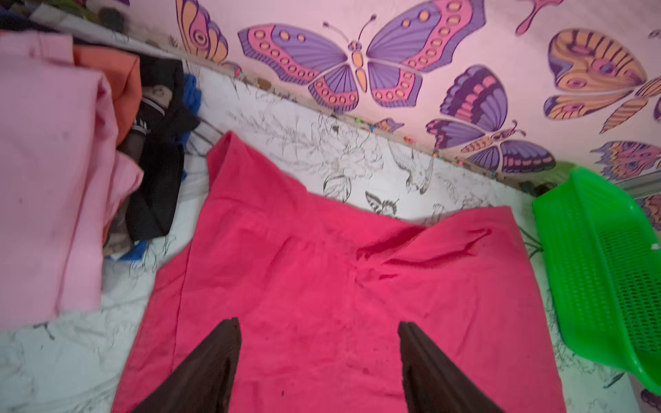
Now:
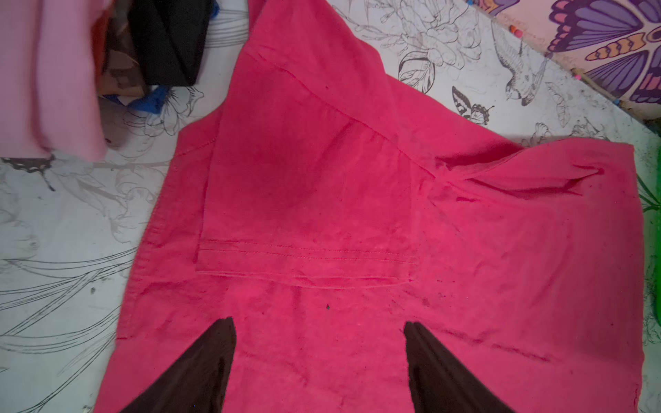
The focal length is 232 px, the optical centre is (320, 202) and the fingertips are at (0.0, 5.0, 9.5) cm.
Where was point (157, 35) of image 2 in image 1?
[142, 211]
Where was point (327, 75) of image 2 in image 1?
[267, 207]
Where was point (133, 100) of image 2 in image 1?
[122, 255]
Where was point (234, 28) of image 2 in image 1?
[198, 184]
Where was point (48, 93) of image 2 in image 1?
[69, 281]
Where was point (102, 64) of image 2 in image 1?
[103, 243]
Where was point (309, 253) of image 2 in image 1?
[264, 349]
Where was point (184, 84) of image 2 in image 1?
[161, 235]
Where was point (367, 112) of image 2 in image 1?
[299, 228]
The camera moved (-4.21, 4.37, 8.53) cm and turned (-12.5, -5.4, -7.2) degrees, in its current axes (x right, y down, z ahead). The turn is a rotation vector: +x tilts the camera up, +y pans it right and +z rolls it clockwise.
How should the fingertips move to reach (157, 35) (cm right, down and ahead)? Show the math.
Match in image 1: (142, 211)
Lens distortion: small, but non-square pixels can throw off triangulation
Estimated depth ≈ 15.7 cm
Right of the camera ≈ -11.0 cm
Down from the camera ≈ -10.6 cm
From the fingertips = (right, down, depth) − fingertips = (-11.0, -10.6, 15.7) − (0.0, 5.0, 9.5) = (-11.0, -15.6, 6.2) cm
If I closed now, would that point be between the fingertips? no
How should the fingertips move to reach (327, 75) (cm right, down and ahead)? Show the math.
Match in image 1: (267, 207)
Lens distortion: small, but non-square pixels can throw off triangulation
Estimated depth ≈ 22.0 cm
Right of the camera ≈ 0.7 cm
Down from the camera ≈ -11.3 cm
From the fingertips = (right, down, depth) − fingertips = (0.7, -11.3, 22.0) − (0.0, 5.0, 9.5) = (0.7, -16.3, 12.5) cm
If I closed now, would that point be between the fingertips? no
